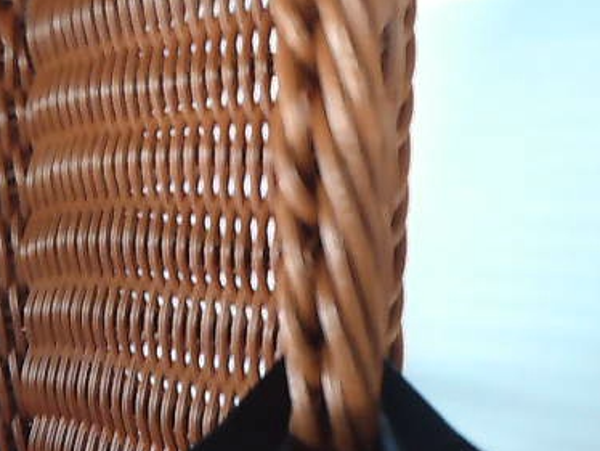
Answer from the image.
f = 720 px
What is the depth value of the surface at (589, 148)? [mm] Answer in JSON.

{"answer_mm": 315}

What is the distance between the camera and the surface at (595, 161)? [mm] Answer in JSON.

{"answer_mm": 311}

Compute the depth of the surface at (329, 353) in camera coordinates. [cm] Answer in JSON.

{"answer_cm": 10.0}

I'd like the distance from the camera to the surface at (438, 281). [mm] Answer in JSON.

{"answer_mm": 332}

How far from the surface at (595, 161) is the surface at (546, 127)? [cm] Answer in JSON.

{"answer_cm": 3.1}

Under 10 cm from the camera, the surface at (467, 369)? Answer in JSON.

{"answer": false}

